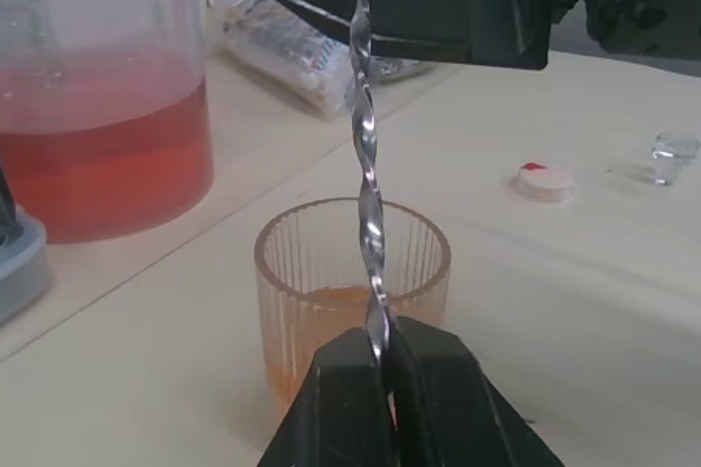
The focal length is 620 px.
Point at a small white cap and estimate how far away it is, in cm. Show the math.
Location: (537, 182)
Endpoints: (517, 177), (573, 189)
Size in pixels = sqrt((573 - 517)^2 + (189 - 177)^2) = 57 px
Actual size: about 3.8 cm
Depth = focal length * actual size / size in pixels = 620 * 3.8 / 57 = 41.3 cm
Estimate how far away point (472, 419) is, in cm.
6.7
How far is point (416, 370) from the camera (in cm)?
7.5
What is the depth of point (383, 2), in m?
0.152
